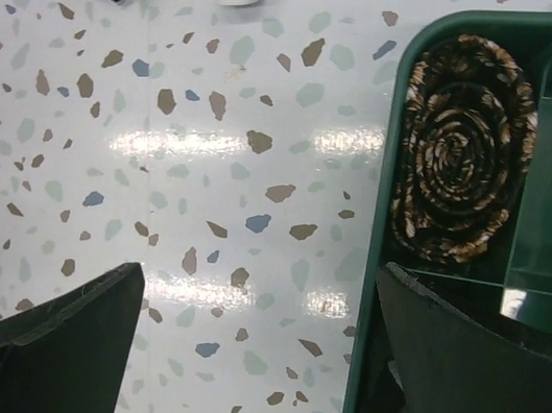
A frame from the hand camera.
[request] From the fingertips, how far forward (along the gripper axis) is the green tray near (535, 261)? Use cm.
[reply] 5.7 cm
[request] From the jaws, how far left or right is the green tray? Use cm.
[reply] right 16.5 cm
